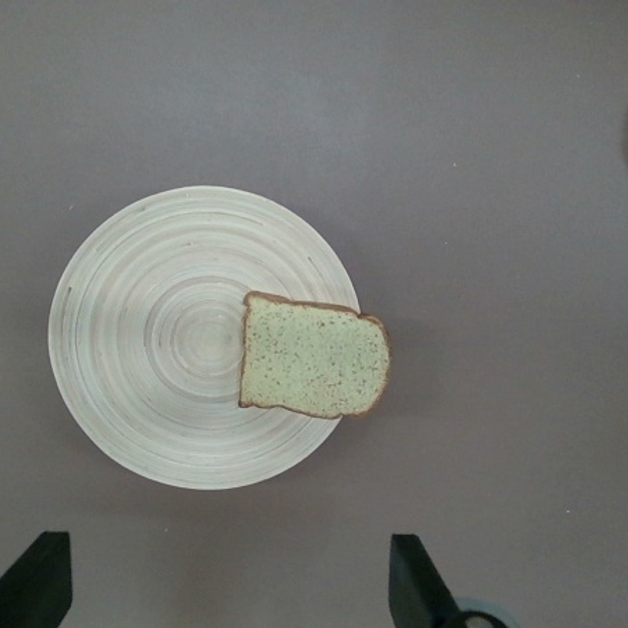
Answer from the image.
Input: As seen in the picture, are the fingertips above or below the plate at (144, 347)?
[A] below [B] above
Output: [A]
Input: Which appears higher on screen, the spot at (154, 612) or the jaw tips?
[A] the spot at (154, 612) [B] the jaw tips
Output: [B]
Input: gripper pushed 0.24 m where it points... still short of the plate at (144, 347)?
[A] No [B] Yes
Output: [B]
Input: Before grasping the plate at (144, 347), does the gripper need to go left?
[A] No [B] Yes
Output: [B]
